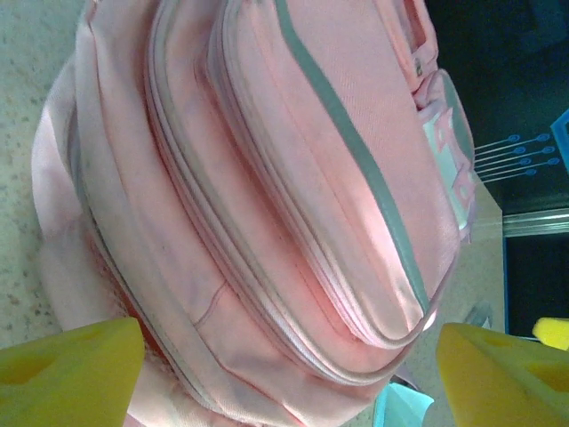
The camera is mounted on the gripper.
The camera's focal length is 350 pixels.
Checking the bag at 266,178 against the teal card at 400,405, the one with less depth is the bag.
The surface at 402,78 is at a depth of 24.3 cm.
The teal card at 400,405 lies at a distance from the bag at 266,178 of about 32.9 cm.
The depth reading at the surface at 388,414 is 35.1 cm.
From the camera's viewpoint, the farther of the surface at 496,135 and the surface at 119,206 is the surface at 496,135.
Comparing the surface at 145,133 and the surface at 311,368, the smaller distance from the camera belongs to the surface at 145,133.
